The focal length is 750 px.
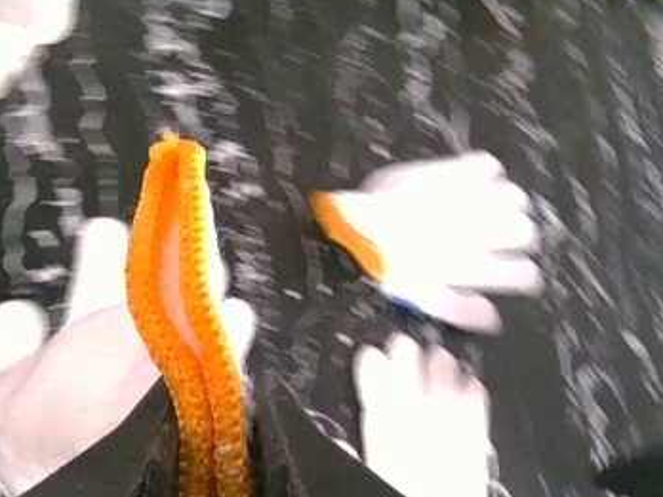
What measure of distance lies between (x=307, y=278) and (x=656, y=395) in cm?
38.5

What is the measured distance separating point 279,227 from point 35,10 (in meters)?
0.211

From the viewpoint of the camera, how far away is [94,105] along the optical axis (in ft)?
1.455

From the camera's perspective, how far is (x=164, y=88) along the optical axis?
0.478m

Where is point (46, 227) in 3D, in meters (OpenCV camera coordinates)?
(-0.160, -0.012, 0.404)

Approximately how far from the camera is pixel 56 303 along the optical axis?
1.298 feet

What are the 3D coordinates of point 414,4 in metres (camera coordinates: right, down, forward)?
(0.067, -0.204, 0.652)

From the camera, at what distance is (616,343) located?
69.5 cm

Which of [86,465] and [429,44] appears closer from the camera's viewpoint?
[86,465]

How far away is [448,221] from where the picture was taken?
594 millimetres

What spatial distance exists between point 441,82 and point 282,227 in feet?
0.727

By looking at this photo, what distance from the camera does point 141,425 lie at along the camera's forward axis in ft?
0.345

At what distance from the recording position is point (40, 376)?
0.375m

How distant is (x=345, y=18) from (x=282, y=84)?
96 mm

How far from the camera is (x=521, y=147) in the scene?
68.6 cm

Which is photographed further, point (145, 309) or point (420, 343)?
point (420, 343)

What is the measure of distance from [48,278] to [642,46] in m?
0.714

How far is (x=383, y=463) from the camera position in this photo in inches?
19.75

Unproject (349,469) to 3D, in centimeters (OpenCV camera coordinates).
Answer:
(0.2, 2.7, 9.2)

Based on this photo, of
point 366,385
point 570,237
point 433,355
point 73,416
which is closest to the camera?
point 73,416

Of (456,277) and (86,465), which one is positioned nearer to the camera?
(86,465)

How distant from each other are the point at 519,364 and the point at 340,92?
0.255m

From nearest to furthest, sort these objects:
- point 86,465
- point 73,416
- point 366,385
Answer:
point 86,465
point 73,416
point 366,385
